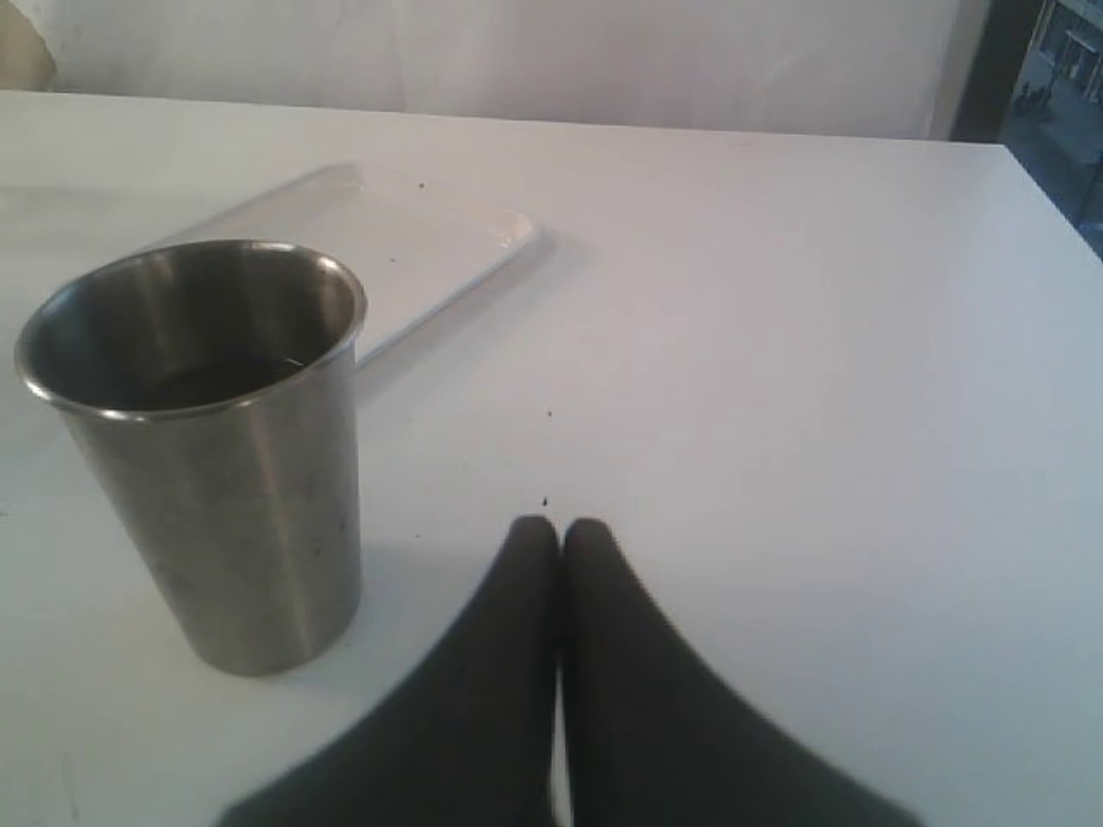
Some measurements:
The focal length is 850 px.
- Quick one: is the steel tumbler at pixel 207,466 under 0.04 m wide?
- No
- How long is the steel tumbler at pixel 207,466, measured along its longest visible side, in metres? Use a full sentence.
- The real-world length of the steel tumbler at pixel 207,466 comes to approximately 0.136 m.
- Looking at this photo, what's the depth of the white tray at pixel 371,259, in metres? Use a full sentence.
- The scene depth at the white tray at pixel 371,259 is 0.533 m.
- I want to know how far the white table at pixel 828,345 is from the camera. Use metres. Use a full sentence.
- From the viewpoint of this photo, the white table at pixel 828,345 is 0.455 m away.
